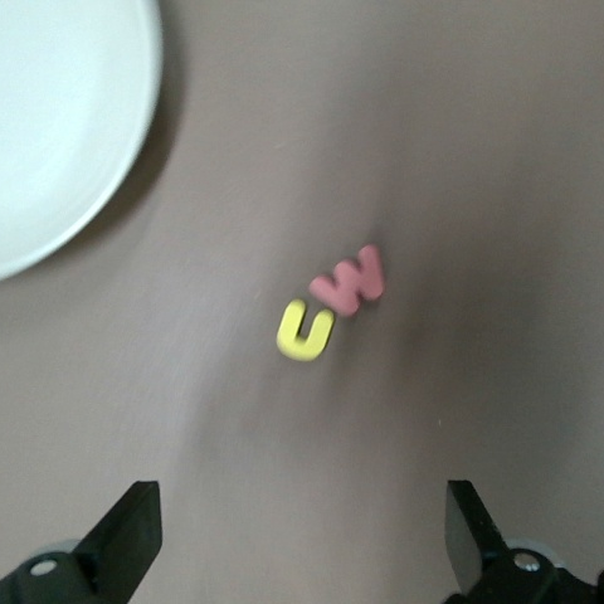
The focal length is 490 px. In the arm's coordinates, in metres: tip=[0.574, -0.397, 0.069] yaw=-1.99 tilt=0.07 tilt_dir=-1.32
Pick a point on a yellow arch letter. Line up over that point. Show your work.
Yellow arch letter: at (301, 349)
Going straight down, the gripper lands at: (306, 427)
Gap right in the image ≈ -0.001 m
Gap up in the image ≈ 0.039 m
Image right, in the arm's axes = (cos(yaw), sin(yaw)) = (cos(-1.99), sin(-1.99)) = (-0.407, -0.913)
Image up, in the arm's axes = (-sin(yaw), cos(yaw)) = (0.913, -0.407)
Move = gap right × image right + gap up × image up = -0.001 × (-0.407, -0.913) + 0.039 × (0.913, -0.407) = (0.036, -0.015) m
Goal = tip + move = (0.574, -0.397) + (0.036, -0.015) = (0.610, -0.412) m
Distance to move = √(0.036² + (-0.015)²) = 0.039 m
Lined up before the move (within 0.02 m)? 0.039 ≥ 0.02, so no
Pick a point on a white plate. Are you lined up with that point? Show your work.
White plate: at (44, 84)
Going straight down, the gripper lands at: (306, 427)
Gap right in the image ≈ -0.116 m
Gap up in the image ≈ 0.164 m
Image right, in the arm's axes = (cos(yaw), sin(yaw)) = (cos(-1.99), sin(-1.99)) = (-0.407, -0.913)
Image up, in the arm's axes = (-sin(yaw), cos(yaw)) = (0.913, -0.407)
Move = gap right × image right + gap up × image up = -0.116 × (-0.407, -0.913) + 0.164 × (0.913, -0.407) = (0.197, 0.039) m
Goal = tip + move = (0.574, -0.397) + (0.197, 0.039) = (0.771, -0.358) m
Distance to move = √(0.197² + 0.039²) = 0.201 m
Lined up (within 0.02 m)? 0.201 ≥ 0.02, so no
